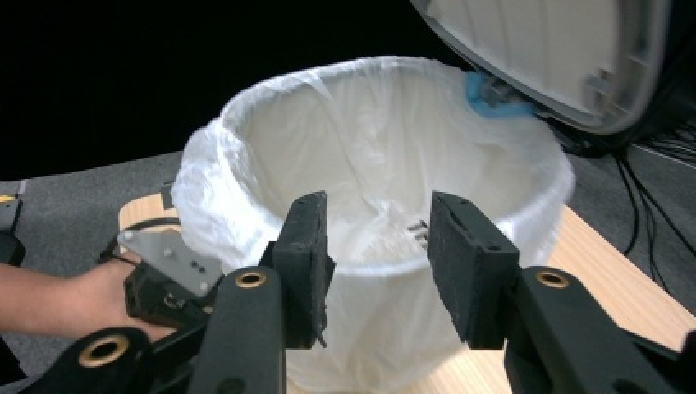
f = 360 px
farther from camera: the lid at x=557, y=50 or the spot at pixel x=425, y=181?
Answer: spot at pixel x=425, y=181
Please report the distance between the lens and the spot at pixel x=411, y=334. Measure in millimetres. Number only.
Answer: 189
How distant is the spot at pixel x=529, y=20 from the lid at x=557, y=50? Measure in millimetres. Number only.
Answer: 22
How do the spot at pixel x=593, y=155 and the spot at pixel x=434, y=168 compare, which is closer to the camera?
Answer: spot at pixel x=434, y=168
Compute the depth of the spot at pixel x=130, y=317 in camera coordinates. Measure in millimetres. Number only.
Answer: 292
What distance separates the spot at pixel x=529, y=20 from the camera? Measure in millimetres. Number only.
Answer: 191
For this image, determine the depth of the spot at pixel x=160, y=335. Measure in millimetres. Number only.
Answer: 295
